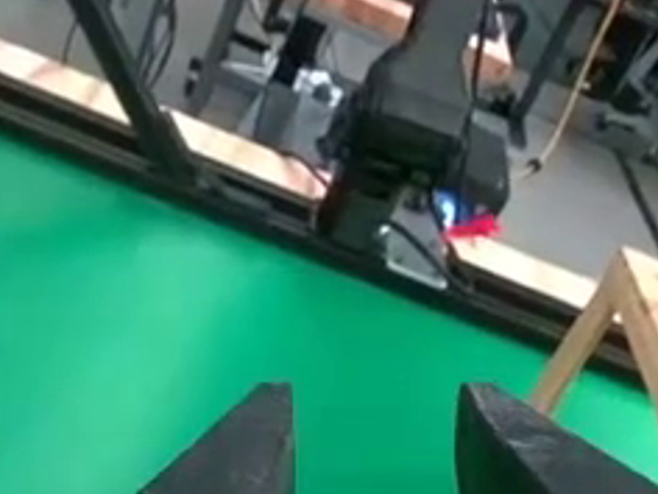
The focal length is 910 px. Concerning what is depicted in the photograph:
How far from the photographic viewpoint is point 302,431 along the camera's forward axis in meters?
0.516

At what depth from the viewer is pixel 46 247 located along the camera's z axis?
580 mm

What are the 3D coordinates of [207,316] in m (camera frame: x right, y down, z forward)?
(-0.078, 0.045, 0.581)

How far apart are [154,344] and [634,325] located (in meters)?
0.270

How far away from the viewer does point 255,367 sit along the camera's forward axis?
0.553 m

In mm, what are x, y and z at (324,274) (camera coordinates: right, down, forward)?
(-4, 22, 691)

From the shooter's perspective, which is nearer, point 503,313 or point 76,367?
point 76,367

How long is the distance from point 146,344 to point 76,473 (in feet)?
0.394

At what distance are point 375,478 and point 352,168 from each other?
26.5 cm

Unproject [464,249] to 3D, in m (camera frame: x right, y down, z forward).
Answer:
(0.118, 0.003, 0.802)

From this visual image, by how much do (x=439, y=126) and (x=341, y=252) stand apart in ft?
0.410

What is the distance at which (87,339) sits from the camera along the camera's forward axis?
1.682 feet

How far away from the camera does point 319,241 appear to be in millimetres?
702

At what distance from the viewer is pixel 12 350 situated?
0.481m

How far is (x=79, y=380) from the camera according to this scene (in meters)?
0.479

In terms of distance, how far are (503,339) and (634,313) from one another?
28.3cm

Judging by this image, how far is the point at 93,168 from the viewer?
2.283 ft

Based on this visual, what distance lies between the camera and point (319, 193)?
0.779 meters

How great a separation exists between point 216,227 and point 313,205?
0.095 metres
